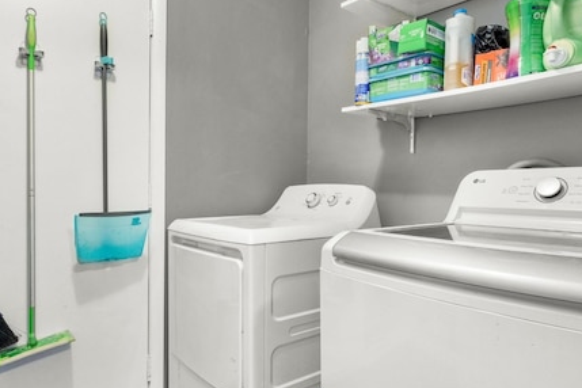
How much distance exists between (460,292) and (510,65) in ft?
2.83

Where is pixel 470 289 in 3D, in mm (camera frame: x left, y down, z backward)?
(-346, 185, -773)

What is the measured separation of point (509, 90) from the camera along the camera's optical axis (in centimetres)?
132

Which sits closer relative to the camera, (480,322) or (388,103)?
(480,322)

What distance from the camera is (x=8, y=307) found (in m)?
1.60

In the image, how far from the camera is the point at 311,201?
6.55ft

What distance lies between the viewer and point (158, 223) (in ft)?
6.28

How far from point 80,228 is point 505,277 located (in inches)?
61.3

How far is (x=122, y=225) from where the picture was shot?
5.73ft

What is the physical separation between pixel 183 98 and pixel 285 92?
61 centimetres

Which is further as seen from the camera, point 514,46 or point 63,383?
point 63,383

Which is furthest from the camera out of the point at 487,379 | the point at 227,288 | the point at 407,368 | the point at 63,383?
the point at 63,383

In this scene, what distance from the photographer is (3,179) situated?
1582 mm

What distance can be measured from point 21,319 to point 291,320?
1.04m

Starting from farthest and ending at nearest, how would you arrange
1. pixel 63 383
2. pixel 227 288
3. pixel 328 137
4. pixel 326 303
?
pixel 328 137
pixel 63 383
pixel 227 288
pixel 326 303

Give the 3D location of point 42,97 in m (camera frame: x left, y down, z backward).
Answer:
(0.96, -0.38, -1.66)

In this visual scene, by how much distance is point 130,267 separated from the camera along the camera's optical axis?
1.86 meters

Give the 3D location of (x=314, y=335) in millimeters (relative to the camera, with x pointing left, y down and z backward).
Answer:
(-88, 523, -1513)

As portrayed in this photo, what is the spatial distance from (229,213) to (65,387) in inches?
39.2

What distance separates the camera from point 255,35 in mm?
2223

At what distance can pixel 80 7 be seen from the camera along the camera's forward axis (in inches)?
68.3

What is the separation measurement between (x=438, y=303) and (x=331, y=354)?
377 millimetres
